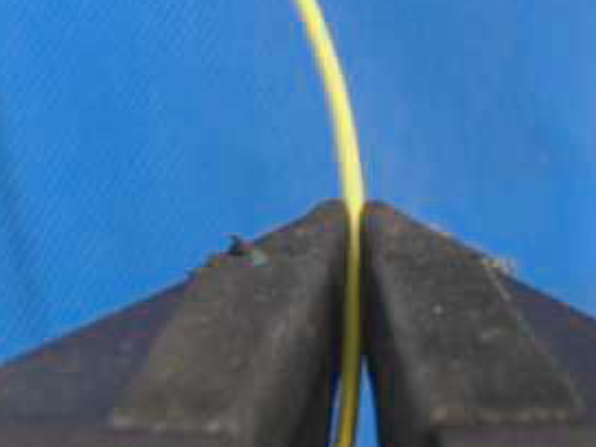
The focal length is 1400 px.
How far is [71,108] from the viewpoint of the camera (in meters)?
0.24

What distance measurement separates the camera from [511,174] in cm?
24.7

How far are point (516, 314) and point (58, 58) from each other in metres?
0.15

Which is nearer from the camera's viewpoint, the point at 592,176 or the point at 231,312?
the point at 231,312

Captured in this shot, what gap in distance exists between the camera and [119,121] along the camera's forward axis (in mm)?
236

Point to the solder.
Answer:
(318, 44)

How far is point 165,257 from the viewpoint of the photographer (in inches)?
9.25

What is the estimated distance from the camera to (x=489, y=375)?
0.294 feet

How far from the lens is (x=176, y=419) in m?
0.08

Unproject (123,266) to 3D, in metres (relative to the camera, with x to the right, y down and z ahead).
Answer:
(-0.029, 0.007, 0.234)

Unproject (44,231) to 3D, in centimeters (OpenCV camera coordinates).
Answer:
(-4.2, 0.1, 23.3)

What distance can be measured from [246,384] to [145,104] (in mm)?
156

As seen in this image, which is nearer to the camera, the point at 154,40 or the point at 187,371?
the point at 187,371

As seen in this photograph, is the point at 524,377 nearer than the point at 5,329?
Yes

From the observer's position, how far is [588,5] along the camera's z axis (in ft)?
0.83

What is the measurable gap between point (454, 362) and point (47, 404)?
0.091ft

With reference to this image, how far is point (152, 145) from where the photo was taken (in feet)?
0.78
